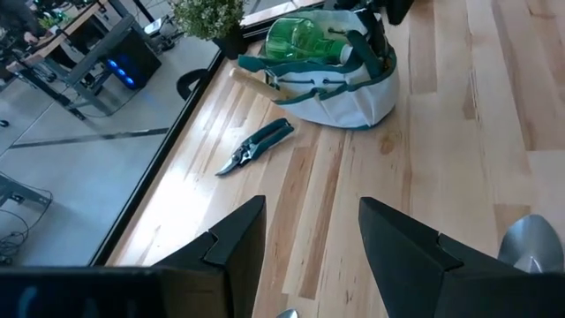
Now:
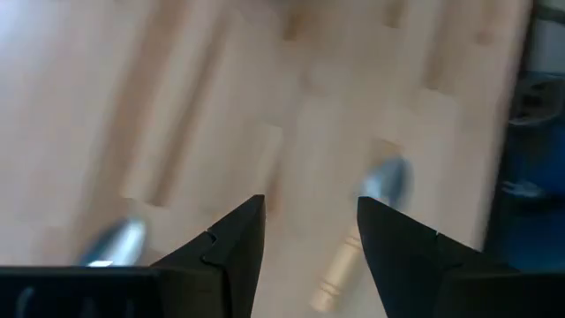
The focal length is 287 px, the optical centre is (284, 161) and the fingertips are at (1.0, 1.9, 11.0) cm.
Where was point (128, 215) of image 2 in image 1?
[288, 308]
